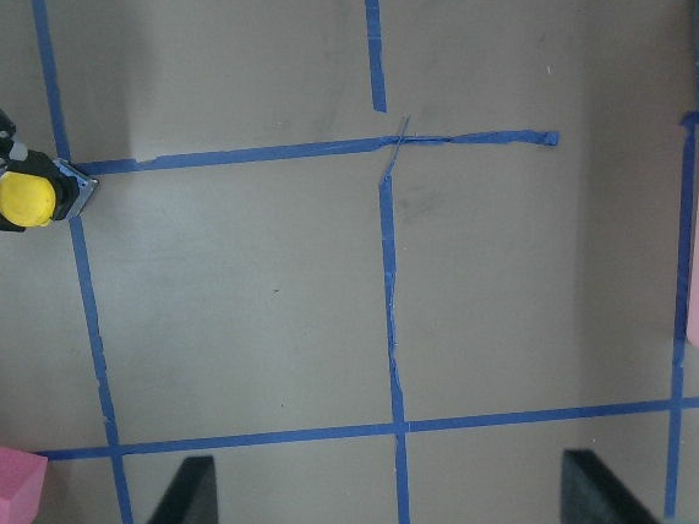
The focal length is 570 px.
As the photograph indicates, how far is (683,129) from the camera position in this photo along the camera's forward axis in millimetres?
439

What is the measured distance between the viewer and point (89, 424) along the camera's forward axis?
1.565 feet

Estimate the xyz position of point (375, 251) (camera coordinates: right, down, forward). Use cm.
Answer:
(2.0, -0.8, 45.3)

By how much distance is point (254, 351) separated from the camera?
0.47 m

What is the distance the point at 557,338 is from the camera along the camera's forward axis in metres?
0.47

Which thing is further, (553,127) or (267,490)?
(267,490)

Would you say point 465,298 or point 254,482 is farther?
point 254,482

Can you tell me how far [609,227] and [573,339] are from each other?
3.79 inches

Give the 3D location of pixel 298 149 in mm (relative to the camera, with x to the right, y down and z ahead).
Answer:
(-39, -86, 435)

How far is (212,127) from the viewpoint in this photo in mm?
429

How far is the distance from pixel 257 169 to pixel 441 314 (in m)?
0.19

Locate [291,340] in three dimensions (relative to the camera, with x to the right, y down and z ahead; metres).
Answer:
(-0.047, 0.065, 0.467)

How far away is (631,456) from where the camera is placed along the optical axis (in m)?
0.50

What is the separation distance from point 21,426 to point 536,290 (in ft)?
1.46

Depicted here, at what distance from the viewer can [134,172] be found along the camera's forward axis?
0.43 m

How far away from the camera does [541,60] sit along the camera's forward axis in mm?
426

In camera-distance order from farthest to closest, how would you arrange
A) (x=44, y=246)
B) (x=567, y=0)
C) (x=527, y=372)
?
(x=527, y=372)
(x=44, y=246)
(x=567, y=0)

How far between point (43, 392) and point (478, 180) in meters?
0.40

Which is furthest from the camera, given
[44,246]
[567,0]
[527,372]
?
[527,372]

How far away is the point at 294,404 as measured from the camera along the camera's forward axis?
18.85 inches

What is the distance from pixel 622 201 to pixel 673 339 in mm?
128

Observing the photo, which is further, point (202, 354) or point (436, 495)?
point (436, 495)

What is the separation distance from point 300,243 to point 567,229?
0.696 feet
